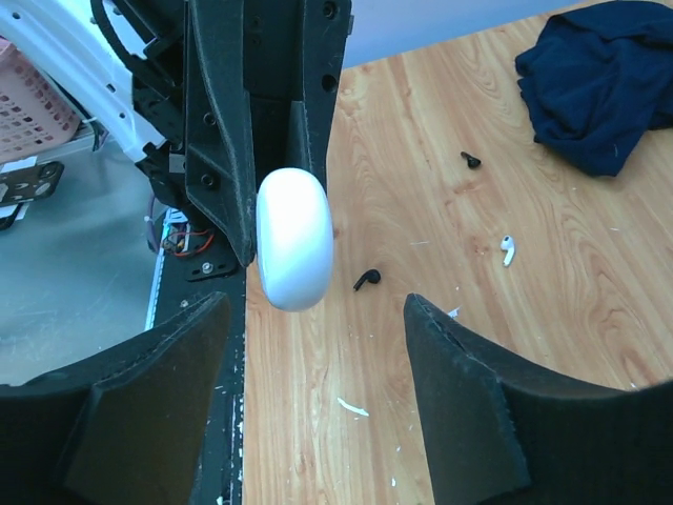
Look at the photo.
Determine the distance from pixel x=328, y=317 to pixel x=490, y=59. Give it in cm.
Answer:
Approximately 47.5 cm
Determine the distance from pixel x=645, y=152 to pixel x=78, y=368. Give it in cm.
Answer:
Approximately 57.8 cm
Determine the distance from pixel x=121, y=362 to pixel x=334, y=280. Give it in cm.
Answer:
Approximately 38.8 cm
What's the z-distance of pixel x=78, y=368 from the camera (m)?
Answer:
Approximately 0.080 m
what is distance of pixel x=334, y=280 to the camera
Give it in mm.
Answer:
Approximately 469 mm
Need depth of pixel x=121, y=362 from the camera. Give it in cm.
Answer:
Approximately 8.4 cm
